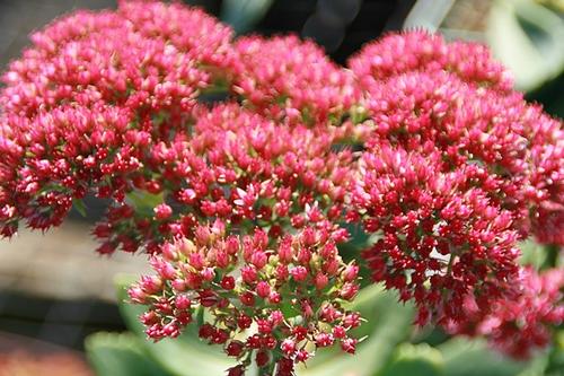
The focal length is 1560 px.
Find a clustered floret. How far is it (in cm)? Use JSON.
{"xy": [254, 294], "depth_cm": 37.4}
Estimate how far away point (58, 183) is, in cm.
39.8
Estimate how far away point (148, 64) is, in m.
0.42
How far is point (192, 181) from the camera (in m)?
0.39
